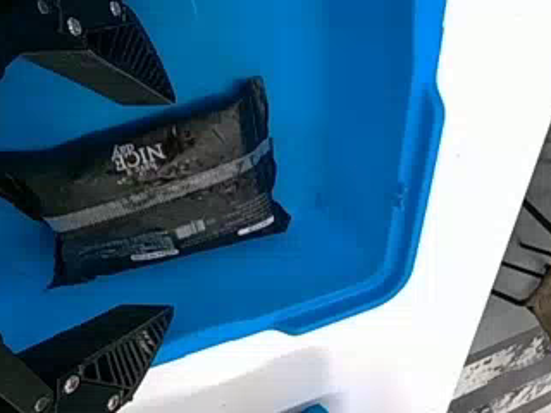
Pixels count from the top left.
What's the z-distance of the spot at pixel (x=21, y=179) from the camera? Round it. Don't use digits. eighteen centimetres
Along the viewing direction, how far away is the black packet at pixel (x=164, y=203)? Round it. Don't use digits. twenty centimetres
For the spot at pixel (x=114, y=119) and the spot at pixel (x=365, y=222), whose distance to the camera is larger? the spot at pixel (x=365, y=222)
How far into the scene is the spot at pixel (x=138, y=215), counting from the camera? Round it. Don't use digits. twenty centimetres
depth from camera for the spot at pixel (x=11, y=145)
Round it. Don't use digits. eighteen centimetres
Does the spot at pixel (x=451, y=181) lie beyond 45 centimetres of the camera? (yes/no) no
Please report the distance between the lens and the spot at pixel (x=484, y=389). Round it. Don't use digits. two hundred sixty-one centimetres
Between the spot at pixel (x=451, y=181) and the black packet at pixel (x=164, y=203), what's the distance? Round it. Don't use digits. twenty-two centimetres
